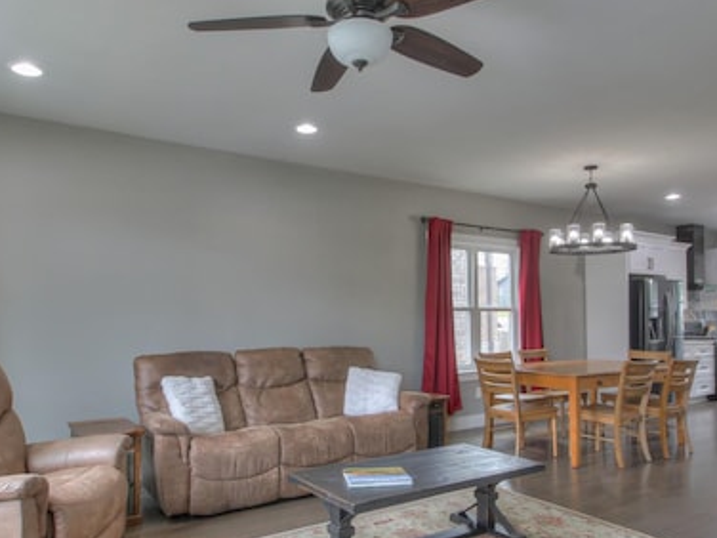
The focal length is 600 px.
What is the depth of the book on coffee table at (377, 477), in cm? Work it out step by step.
Opposite edges: (343, 477), (411, 476)
Actual span ≈ 32.8 cm
Span in the image = √((411 - 343)² + (477 - 476)²) = 68 px
Distance = focal length · actual span / span in the image = 600 · 32.8 / 68 = 289.4 cm
